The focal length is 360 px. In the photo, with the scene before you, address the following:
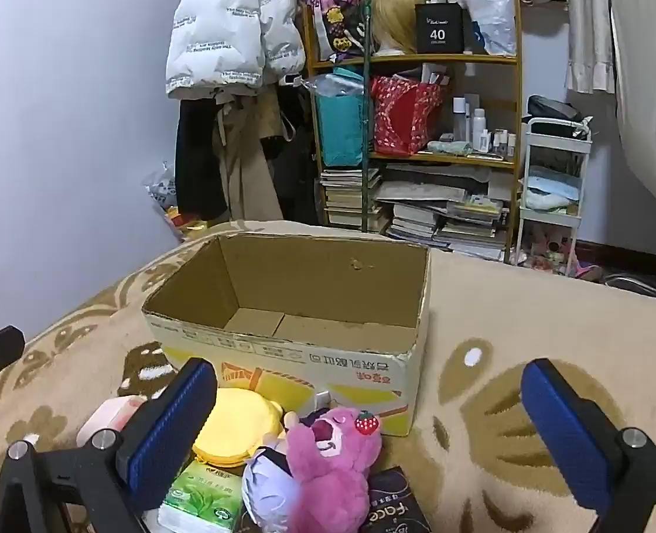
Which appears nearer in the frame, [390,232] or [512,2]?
[512,2]

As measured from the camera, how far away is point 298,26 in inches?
39.69

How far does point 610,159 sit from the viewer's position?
0.94 meters

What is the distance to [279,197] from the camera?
1.39 meters

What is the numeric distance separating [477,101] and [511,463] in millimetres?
1120

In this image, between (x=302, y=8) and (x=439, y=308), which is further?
(x=302, y=8)

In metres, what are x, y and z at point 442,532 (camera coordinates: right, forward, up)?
(0.077, 0.203, -0.197)

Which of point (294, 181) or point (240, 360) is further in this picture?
point (294, 181)

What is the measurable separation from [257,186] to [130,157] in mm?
521

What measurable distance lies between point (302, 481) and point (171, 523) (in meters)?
0.10

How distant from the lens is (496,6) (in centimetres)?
74.2

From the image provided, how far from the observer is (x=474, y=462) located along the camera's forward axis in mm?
248

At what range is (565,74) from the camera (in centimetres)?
90.2

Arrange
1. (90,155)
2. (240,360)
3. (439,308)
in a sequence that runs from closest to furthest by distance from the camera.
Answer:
1. (240,360)
2. (439,308)
3. (90,155)

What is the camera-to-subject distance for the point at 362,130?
3.520ft

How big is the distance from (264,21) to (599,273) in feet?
4.69

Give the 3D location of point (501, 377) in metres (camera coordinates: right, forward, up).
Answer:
(0.170, 0.318, -0.113)

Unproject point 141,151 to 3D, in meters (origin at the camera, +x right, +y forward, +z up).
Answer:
(-0.731, 1.213, 0.431)

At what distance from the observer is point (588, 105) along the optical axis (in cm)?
90.5

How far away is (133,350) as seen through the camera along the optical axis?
406mm

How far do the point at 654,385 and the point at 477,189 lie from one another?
95.8 centimetres

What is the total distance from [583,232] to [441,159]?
66.7 cm

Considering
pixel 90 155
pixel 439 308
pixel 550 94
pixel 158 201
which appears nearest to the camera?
pixel 439 308
